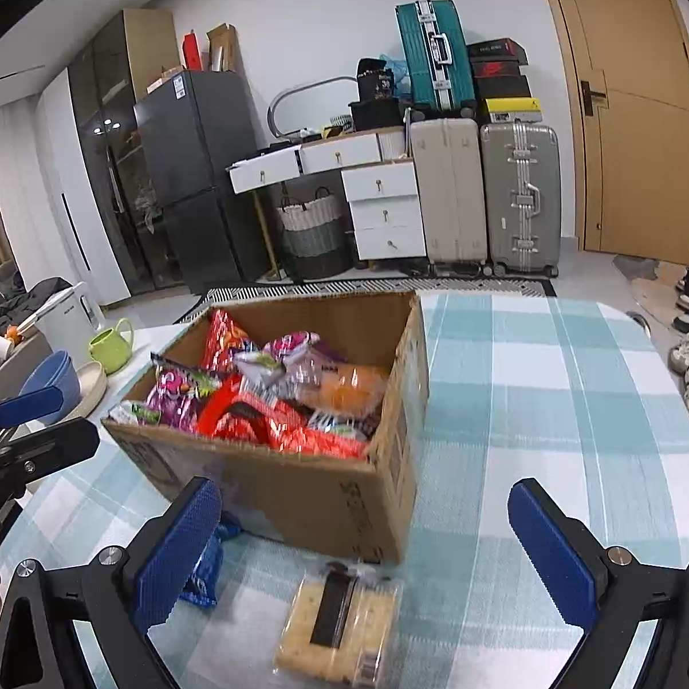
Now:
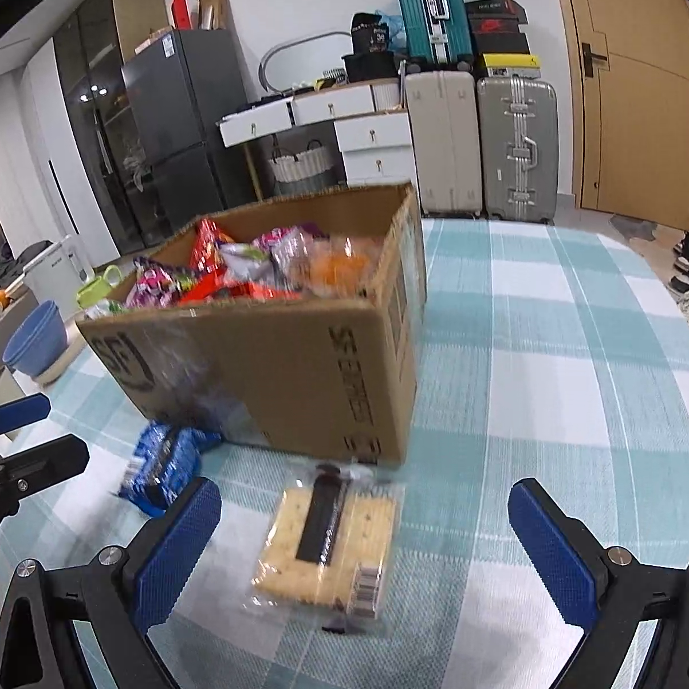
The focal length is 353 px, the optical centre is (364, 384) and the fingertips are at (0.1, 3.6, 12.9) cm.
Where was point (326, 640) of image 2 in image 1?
out of view
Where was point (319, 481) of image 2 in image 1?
[330, 578]
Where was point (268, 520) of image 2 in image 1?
[286, 608]
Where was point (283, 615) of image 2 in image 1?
[299, 686]
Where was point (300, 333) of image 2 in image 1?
[313, 478]
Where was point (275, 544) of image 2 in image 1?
[292, 630]
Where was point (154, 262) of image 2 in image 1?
[171, 360]
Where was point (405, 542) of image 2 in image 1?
[403, 629]
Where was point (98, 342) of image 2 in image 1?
[123, 442]
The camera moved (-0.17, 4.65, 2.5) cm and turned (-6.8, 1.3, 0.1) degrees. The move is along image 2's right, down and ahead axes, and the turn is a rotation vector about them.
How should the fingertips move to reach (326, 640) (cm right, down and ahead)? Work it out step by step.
In image 1: out of view, so can't triangulate
Depth by eye ≈ 13.8 cm
Right of the camera ≈ -1.9 cm
Down from the camera ≈ 12.5 cm
Offset = (right, down, depth) - fingertips = (-1.9, 12.5, 13.8) - (0.1, 3.6, 12.9) = (-2.0, 8.9, 0.9) cm
Between the fingers? no
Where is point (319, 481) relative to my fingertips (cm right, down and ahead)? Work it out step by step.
In image 1: (330, 578)
Lens distortion: too large to triangulate
Depth by eye ≈ 18.6 cm
Right of the camera ≈ -2.5 cm
Down from the camera ≈ 5.3 cm
Offset = (right, down, depth) - fingertips = (-2.5, 5.3, 18.6) - (0.1, 3.6, 12.9) = (-2.6, 1.7, 5.7) cm
Between the fingers? no
